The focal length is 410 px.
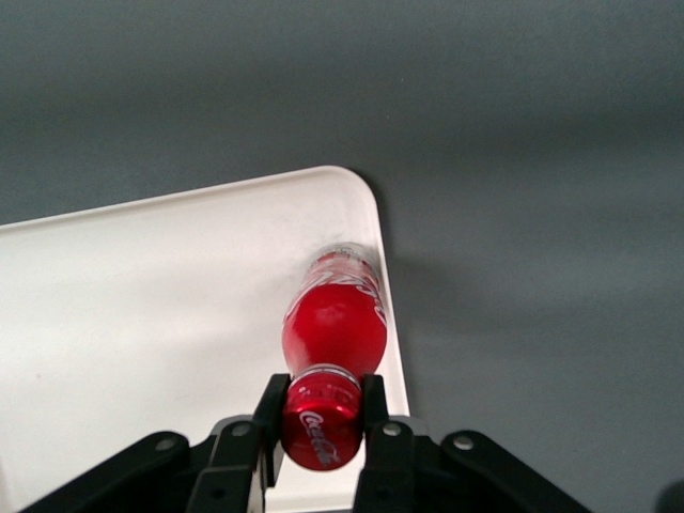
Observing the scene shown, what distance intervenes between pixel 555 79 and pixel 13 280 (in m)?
0.442

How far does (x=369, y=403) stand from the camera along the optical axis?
0.416ft

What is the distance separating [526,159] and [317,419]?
0.248 metres

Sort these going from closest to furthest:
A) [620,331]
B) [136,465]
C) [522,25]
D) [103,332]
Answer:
[136,465] → [522,25] → [620,331] → [103,332]

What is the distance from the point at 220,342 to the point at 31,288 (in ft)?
0.533

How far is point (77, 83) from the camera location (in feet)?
1.008

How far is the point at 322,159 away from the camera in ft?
0.988

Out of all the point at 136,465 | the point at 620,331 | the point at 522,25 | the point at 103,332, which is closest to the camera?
the point at 136,465

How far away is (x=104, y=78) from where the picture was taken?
30.5 cm

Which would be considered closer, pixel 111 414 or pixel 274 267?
pixel 274 267

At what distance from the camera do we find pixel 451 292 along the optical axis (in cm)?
30.8

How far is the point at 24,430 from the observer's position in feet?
1.147

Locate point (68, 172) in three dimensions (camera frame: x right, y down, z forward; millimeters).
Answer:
(-216, -66, 317)

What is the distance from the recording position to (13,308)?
0.335 m

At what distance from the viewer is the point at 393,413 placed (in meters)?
0.321

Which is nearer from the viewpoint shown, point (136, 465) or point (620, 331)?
point (136, 465)

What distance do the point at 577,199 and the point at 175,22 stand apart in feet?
1.037

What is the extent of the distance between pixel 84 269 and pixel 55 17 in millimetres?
189

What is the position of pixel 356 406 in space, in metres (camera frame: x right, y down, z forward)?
(0.003, 0.045, 0.123)

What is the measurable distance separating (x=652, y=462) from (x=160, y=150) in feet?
1.459

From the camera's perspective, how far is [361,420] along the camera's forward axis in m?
0.123

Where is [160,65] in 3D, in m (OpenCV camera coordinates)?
(-0.137, -0.141, 0.301)

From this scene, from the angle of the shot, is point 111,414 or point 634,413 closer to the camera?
point 634,413
